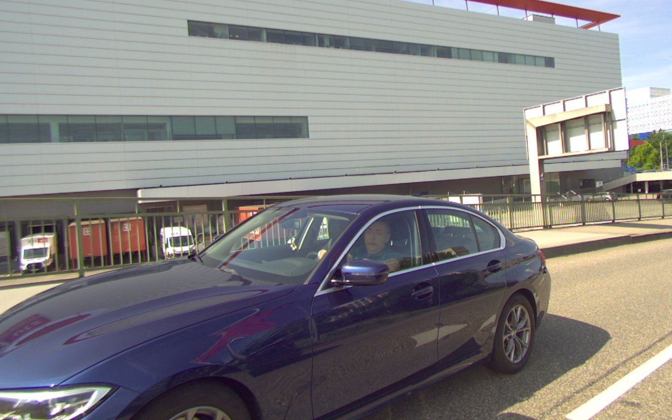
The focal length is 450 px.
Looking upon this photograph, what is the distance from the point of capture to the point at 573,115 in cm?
1548

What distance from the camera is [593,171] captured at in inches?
2970

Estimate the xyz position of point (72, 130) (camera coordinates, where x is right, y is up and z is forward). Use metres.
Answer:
(-23.72, 6.85, 40.08)

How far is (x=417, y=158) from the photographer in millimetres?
57891

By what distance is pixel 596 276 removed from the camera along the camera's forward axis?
310 inches

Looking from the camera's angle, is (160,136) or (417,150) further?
(417,150)

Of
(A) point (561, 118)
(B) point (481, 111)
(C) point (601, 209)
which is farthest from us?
(B) point (481, 111)

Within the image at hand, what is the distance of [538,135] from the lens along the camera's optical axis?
16570mm

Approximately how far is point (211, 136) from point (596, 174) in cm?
6410

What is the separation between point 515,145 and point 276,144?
3699 cm

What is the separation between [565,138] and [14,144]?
138ft

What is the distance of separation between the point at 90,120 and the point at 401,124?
114 ft

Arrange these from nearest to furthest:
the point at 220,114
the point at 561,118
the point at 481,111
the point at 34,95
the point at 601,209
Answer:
the point at 561,118 < the point at 601,209 < the point at 34,95 < the point at 220,114 < the point at 481,111

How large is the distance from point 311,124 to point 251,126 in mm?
7099

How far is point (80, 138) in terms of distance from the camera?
132 feet

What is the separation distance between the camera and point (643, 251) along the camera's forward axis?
1113 centimetres

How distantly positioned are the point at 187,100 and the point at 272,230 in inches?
1751

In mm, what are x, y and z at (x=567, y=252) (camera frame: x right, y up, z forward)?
(5415, -962, 10624)

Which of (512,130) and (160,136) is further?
(512,130)

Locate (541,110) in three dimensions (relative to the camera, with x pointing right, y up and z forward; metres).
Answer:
(7.74, 3.61, 16.94)

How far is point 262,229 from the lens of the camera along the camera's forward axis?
3.95 metres

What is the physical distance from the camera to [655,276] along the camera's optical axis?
8.00 m

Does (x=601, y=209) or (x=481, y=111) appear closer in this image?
(x=601, y=209)
